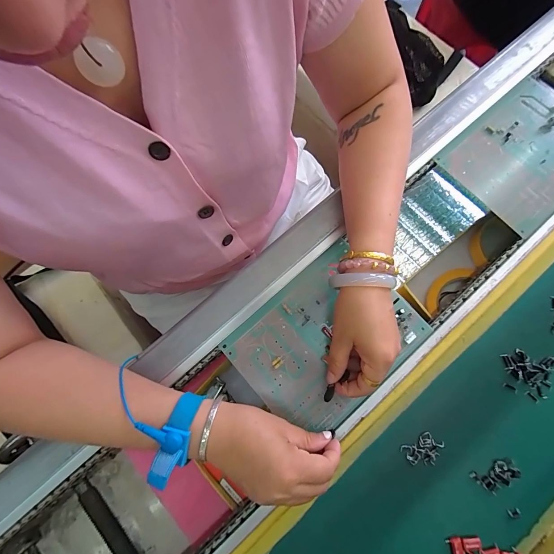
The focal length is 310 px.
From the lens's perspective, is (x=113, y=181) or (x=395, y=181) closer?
(x=113, y=181)

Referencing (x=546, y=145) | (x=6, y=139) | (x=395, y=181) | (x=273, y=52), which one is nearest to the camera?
(x=6, y=139)

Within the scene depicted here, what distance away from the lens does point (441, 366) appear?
309 mm

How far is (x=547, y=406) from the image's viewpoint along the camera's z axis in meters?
0.30

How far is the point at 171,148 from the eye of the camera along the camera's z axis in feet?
0.79

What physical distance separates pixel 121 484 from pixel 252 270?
331 mm

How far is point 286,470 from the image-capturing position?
0.24 metres

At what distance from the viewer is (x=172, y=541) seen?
396mm

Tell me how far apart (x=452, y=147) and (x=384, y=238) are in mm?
201

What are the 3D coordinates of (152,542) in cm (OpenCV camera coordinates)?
(-15.3, 33.2, 39.9)

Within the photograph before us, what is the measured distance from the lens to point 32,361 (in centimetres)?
28.3

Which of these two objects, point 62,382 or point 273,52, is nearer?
point 273,52

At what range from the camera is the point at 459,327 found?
0.32 m

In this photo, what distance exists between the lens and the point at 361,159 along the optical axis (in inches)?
12.43

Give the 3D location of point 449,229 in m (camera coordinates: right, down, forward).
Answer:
(0.262, -0.071, 0.458)

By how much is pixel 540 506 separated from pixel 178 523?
0.40 m

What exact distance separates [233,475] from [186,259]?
21.4cm

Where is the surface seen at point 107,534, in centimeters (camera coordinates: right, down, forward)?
(-19.5, 29.9, 37.4)

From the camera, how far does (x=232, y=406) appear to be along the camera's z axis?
28.0 cm

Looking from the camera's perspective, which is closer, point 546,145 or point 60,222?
point 60,222

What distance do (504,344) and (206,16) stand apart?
38.1 centimetres

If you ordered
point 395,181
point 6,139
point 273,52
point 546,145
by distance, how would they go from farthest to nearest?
point 546,145
point 395,181
point 273,52
point 6,139

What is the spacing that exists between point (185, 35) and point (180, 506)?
47.5 centimetres
